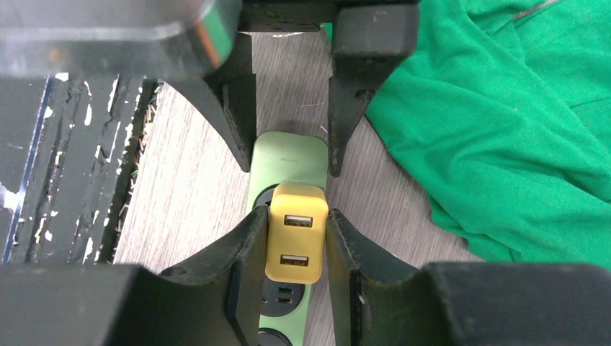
Operator: what is distance of the spot at column 151, row 180 to the camera
I need it in m. Roughly is fine.
Robot: 0.22 m.
Operator: Let me know the depth of the spot at column 609, row 125. I need it in m. Roughly is fine.
Robot: 0.21 m.
Operator: What distance separates the spot at column 14, row 180 from the camera, in m? Roughly is fine.
Robot: 0.21 m.
Operator: does the spot at column 534, row 143 sit further than 0.3 m away from the lens
Robot: No.
